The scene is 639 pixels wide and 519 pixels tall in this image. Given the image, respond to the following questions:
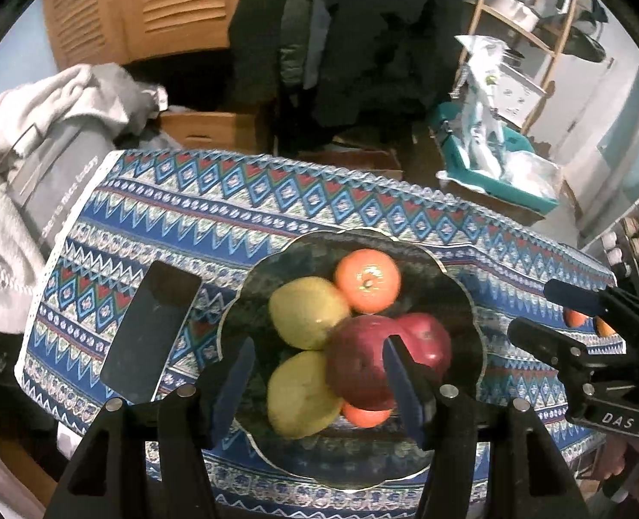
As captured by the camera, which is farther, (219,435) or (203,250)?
(203,250)

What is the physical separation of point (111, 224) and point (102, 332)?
5.48 inches

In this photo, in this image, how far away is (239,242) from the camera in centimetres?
29.5

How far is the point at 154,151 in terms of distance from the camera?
31.7 centimetres

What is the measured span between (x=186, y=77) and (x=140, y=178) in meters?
0.57

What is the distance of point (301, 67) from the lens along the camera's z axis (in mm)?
409

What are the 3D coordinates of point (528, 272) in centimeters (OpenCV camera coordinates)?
(33.2, 1.7, 32.1)

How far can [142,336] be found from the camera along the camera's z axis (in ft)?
0.72

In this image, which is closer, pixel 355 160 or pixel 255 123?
pixel 255 123

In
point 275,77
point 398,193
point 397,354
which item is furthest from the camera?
point 275,77

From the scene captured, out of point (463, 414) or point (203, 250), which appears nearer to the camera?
point (463, 414)

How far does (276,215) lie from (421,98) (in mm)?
431

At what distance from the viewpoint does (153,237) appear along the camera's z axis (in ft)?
0.91

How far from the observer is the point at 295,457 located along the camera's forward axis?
184 mm

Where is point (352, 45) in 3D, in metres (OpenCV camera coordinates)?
(0.055, -0.357, 0.329)

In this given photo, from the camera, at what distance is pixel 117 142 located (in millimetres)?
465

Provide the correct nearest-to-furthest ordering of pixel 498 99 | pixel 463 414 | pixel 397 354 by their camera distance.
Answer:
pixel 463 414 → pixel 397 354 → pixel 498 99

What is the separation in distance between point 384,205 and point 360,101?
27.4 centimetres

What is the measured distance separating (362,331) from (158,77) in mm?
916

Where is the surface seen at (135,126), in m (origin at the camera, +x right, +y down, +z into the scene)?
(-0.460, -0.343, 0.480)

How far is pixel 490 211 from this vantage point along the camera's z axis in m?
0.34

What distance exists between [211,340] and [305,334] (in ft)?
0.36

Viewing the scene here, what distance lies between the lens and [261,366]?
229 mm
